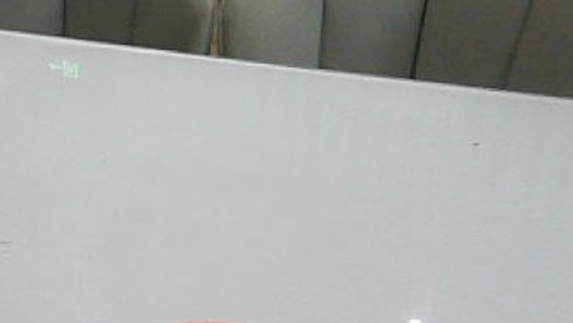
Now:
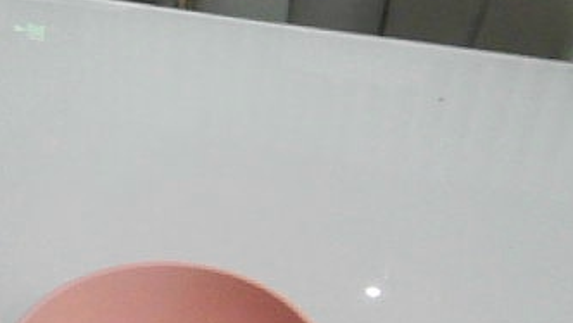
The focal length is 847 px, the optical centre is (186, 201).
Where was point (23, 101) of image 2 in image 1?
[62, 153]
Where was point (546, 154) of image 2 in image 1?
out of view
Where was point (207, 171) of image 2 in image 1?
[245, 222]
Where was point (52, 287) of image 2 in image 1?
out of view
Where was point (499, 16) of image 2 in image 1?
[531, 54]
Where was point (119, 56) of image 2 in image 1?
[155, 105]
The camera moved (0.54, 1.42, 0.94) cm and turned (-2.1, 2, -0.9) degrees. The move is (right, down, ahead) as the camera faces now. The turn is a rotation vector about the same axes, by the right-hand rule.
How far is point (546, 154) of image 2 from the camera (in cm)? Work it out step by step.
Match in image 1: out of view, so can't triangulate
Depth by eye ~ 64.6 cm
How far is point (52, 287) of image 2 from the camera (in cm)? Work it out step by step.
Match in image 1: out of view, so can't triangulate
Depth by eye ~ 47.5 cm
